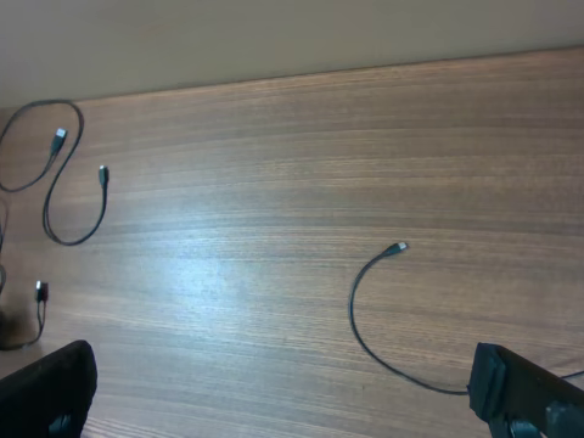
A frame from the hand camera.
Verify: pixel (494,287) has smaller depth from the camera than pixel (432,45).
Yes.

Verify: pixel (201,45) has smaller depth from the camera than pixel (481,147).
No.

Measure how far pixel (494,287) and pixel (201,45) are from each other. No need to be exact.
49 centimeters.

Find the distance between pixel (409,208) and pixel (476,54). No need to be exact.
23 centimeters.

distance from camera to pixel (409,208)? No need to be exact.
48 centimeters.

